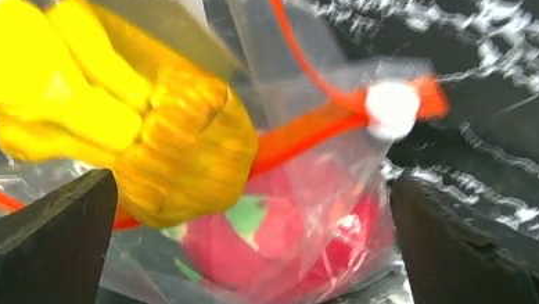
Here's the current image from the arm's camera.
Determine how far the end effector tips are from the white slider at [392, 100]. I'd put it at 49 millimetres.
